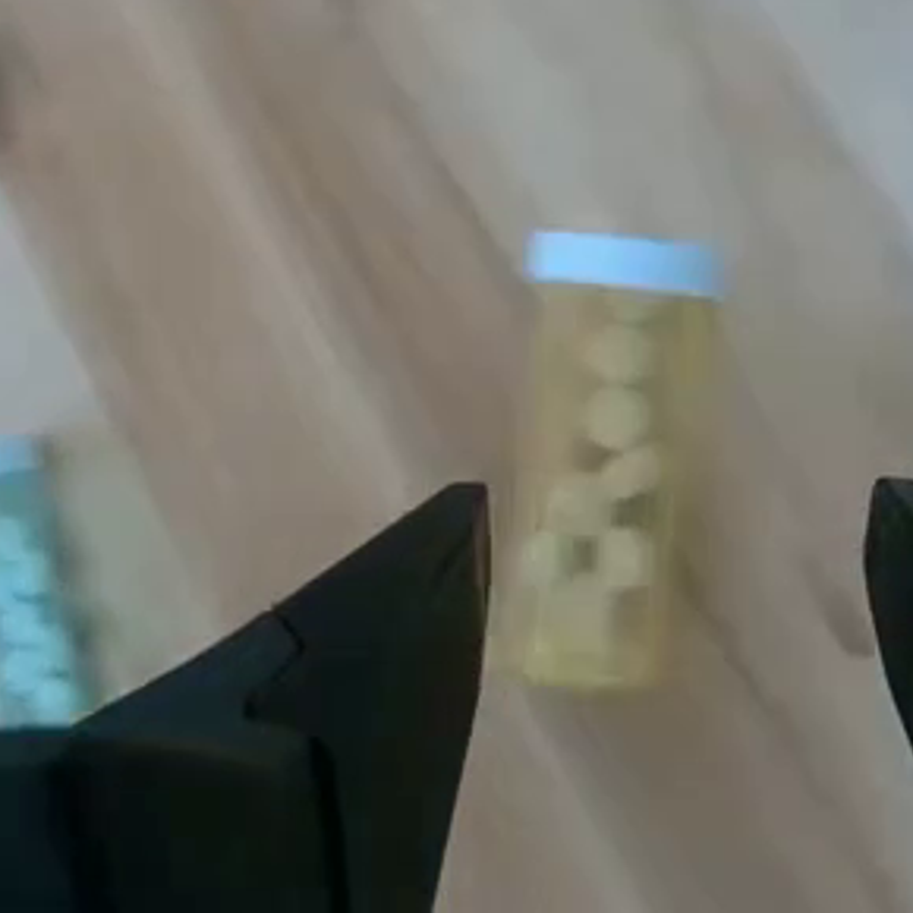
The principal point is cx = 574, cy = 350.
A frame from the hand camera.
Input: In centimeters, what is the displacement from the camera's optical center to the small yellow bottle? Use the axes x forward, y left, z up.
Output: [15.4, -0.2, -2.6]
